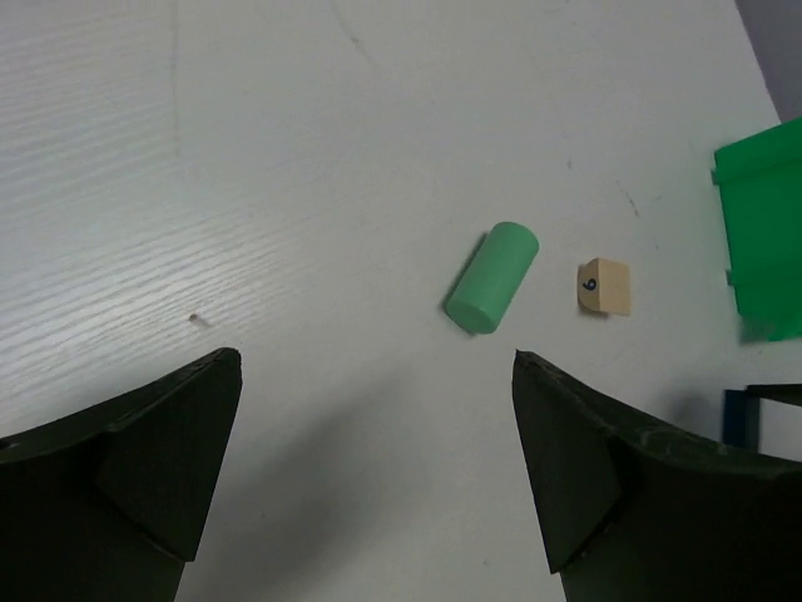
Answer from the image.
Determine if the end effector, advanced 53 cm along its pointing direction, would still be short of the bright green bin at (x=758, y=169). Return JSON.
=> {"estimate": false}
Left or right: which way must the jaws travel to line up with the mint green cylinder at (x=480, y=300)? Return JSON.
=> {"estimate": "right"}
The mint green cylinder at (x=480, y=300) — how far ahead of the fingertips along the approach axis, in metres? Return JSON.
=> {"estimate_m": 0.08}
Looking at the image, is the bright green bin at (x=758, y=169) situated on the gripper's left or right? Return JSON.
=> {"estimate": "right"}
